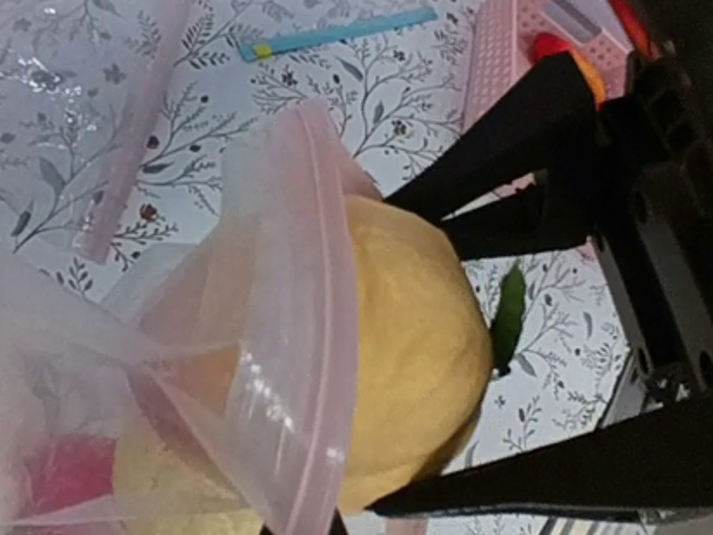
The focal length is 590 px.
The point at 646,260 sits 153 mm from the camera.
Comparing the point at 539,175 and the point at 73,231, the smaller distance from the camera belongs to the point at 539,175.
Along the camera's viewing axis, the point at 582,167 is 145 mm out.
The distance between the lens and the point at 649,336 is 145 mm.
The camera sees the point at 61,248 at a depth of 317 mm.
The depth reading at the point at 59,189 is 328 mm.
